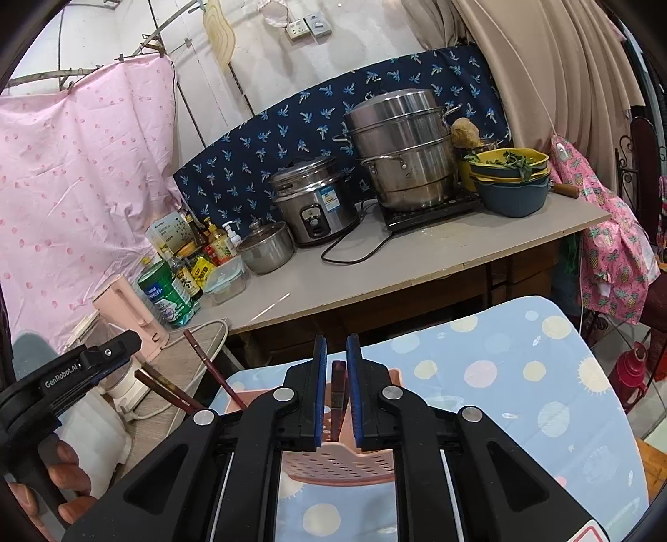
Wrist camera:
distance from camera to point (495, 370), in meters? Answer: 0.294 m
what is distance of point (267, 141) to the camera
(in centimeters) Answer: 90.0 cm
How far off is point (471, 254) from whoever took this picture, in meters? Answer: 0.488 m
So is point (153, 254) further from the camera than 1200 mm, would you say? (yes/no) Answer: No
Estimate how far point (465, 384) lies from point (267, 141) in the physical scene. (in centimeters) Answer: 102.2 cm
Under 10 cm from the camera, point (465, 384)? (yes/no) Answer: No
